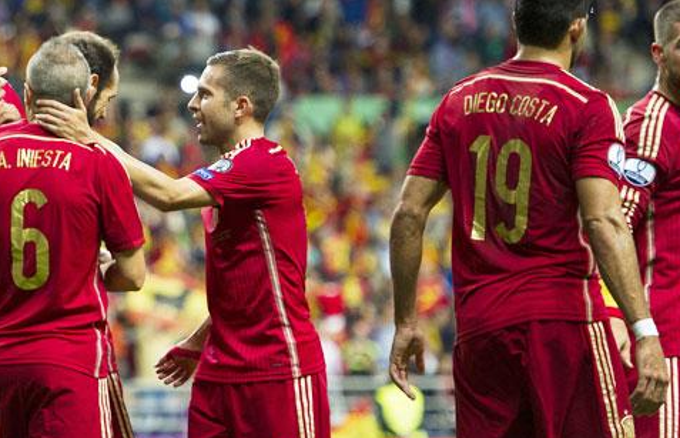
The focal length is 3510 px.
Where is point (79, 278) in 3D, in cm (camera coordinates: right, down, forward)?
(-96, 22, 1290)

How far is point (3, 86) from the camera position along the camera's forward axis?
14196mm

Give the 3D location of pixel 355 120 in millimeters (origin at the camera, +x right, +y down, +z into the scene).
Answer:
(192, -1206, 43108)

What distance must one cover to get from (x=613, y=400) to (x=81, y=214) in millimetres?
2056

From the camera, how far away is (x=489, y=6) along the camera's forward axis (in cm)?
4745

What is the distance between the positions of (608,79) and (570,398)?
111 ft

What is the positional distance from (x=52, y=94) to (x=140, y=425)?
1804 cm

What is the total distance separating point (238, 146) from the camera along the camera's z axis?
46.8ft

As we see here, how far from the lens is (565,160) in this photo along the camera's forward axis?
12.8 metres

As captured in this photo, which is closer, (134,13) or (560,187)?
(560,187)

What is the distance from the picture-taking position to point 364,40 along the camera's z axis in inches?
1833

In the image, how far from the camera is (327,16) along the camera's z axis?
46673 mm

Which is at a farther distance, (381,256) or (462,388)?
(381,256)

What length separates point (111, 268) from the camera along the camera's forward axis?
13434 millimetres

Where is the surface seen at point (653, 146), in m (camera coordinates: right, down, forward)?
(1.38, -0.32, 15.48)

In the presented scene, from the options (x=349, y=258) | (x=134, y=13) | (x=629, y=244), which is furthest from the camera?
(x=134, y=13)

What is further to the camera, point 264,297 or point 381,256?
point 381,256

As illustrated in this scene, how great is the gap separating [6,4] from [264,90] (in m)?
28.9

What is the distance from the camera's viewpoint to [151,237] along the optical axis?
118 feet

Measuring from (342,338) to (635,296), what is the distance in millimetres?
21566

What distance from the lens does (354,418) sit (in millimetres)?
31621

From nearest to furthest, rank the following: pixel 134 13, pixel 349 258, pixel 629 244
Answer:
pixel 629 244 → pixel 349 258 → pixel 134 13

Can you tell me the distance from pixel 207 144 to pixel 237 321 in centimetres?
96
